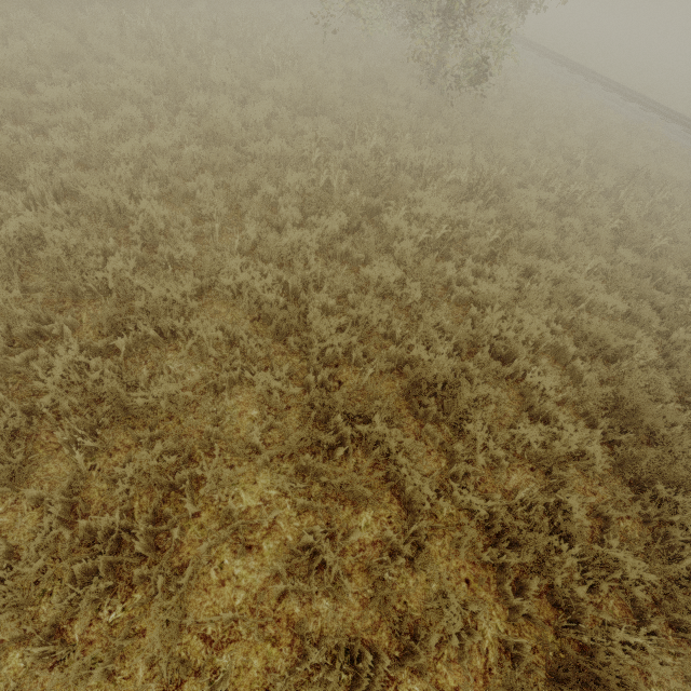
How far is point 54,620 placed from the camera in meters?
2.55

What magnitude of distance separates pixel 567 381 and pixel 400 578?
12.4 ft

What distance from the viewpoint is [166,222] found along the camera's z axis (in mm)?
5480

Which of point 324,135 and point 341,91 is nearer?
point 324,135

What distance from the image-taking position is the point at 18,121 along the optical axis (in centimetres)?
636

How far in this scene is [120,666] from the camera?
258 cm

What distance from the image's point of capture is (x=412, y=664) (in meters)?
2.70

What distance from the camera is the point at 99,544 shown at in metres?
2.87

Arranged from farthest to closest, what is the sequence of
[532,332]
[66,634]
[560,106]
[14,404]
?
1. [560,106]
2. [532,332]
3. [14,404]
4. [66,634]

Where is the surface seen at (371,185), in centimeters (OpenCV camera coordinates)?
(55, -336, 723)

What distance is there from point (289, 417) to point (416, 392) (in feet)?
5.16

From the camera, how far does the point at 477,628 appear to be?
3205mm

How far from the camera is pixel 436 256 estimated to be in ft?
21.9

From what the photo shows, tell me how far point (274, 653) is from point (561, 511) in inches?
125

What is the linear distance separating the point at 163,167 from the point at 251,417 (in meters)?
4.61

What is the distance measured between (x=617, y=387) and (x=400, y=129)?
279 inches

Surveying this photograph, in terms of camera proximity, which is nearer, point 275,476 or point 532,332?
point 275,476

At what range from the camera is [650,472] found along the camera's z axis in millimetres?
4414

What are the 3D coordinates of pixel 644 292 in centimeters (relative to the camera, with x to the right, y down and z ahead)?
(590, -106, 683)

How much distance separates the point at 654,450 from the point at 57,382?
660 cm

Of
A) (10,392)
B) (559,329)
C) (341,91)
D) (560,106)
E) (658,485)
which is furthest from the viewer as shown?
(560,106)

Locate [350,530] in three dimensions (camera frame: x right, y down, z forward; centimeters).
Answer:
(5, 181, 338)

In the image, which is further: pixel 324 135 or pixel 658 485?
pixel 324 135
